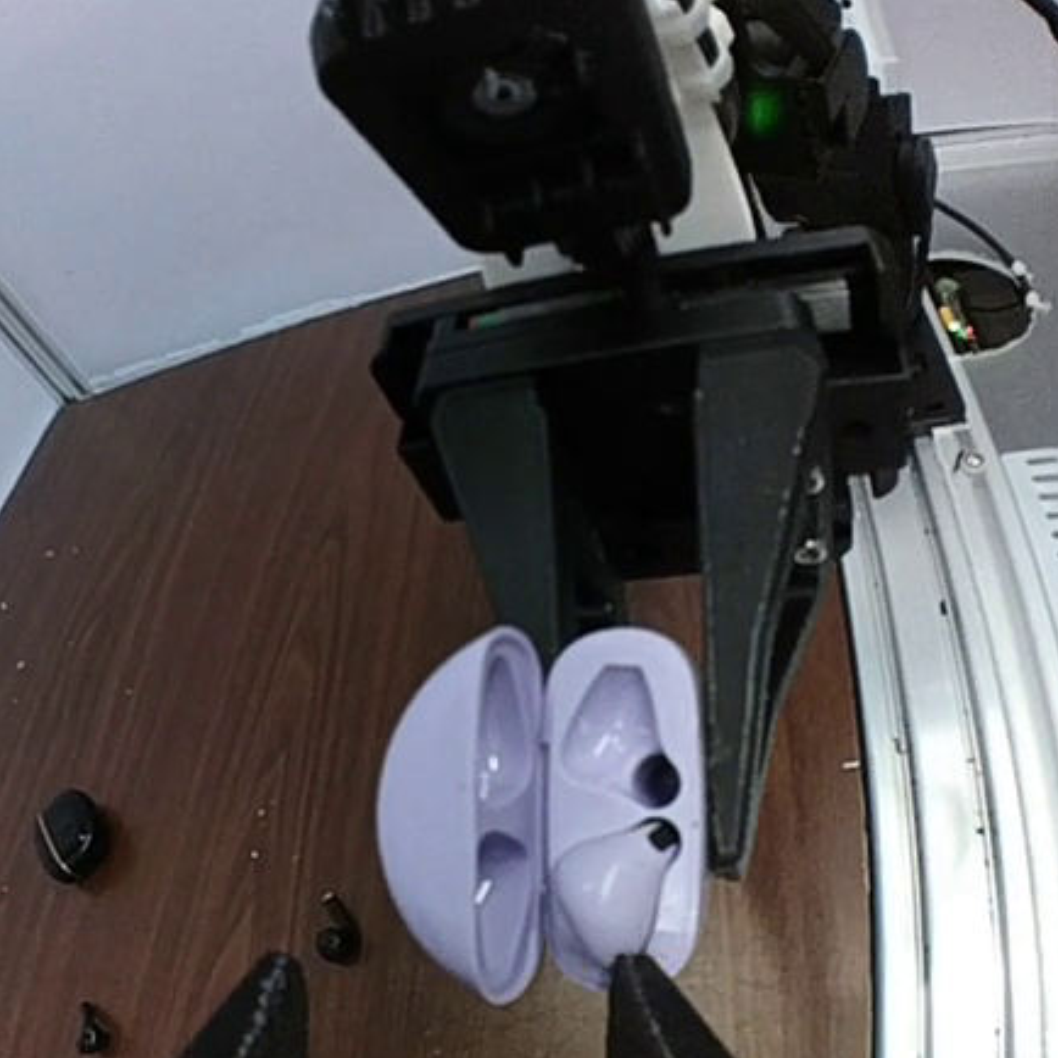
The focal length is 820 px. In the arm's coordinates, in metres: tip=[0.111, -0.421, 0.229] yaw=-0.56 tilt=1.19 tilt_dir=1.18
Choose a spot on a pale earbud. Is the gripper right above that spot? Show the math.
Pale earbud: pixel (608, 883)
Spot straight below the gripper: (456, 994)
Gap right in the picture ~ 0.020 m
Gap up in the picture ~ 0.011 m
Picture right, in the arm's axes = (cos(yaw), sin(yaw)) = (cos(-0.56), sin(-0.56)) = (0.847, -0.531)
Picture up, in the arm's axes = (-sin(yaw), cos(yaw)) = (0.531, 0.847)
Move = gap right * picture right + gap up * picture up = 0.020 * (0.847, -0.531) + 0.011 * (0.531, 0.847) = (0.023, -0.001) m
Target = tip + move = (0.111, -0.421) + (0.023, -0.001) = (0.134, -0.422) m
Length of the move = sqrt(0.023**2 + (-0.001)**2) = 0.023 m
Lined up (within 0.02 m)? 0.023 >= 0.02, so no
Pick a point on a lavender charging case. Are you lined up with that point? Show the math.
Lavender charging case: pixel (542, 810)
Spot straight below the gripper: (456, 994)
Gap right in the picture ~ 0.012 m
Gap up in the picture ~ 0.024 m
Picture right, in the arm's axes = (cos(yaw), sin(yaw)) = (cos(-0.56), sin(-0.56)) = (0.847, -0.531)
Picture up, in the arm's axes = (-sin(yaw), cos(yaw)) = (0.531, 0.847)
Move = gap right * picture right + gap up * picture up = 0.012 * (0.847, -0.531) + 0.024 * (0.531, 0.847) = (0.023, 0.014) m
Target = tip + move = (0.111, -0.421) + (0.023, 0.014) = (0.134, -0.407) m
Length of the move = sqrt(0.023**2 + 0.014**2) = 0.027 m
Lined up (within 0.02 m)? 0.027 >= 0.02, so no
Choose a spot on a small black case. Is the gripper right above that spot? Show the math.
Small black case: pixel (71, 825)
Spot straight below the gripper: (456, 994)
Gap right in the picture ~ -0.307 m
Gap up in the picture ~ 0.140 m
Picture right, in the arm's axes = (cos(yaw), sin(yaw)) = (cos(-0.56), sin(-0.56)) = (0.847, -0.531)
Picture up, in the arm's axes = (-sin(yaw), cos(yaw)) = (0.531, 0.847)
Move = gap right * picture right + gap up * picture up = -0.307 * (0.847, -0.531) + 0.140 * (0.531, 0.847) = (-0.186, 0.282) m
Target = tip + move = (0.111, -0.421) + (-0.186, 0.282) = (-0.075, -0.139) m
Length of the move = sqrt((-0.186)**2 + 0.282**2) = 0.338 m
Lined up (within 0.02 m)? 0.338 >= 0.02, so no
